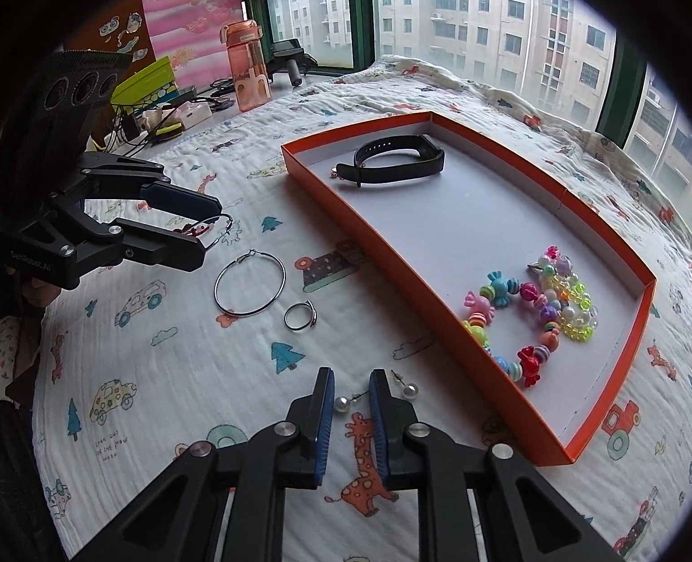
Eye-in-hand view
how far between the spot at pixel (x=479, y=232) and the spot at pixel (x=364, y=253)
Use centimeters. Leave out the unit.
8.8
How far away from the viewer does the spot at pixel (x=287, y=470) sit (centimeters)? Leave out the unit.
6.3
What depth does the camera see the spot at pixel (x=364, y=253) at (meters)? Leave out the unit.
0.177
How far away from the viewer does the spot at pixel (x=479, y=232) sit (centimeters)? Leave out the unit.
18.5
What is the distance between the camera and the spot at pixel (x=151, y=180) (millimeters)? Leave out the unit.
147
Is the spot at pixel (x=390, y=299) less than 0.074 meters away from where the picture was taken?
No
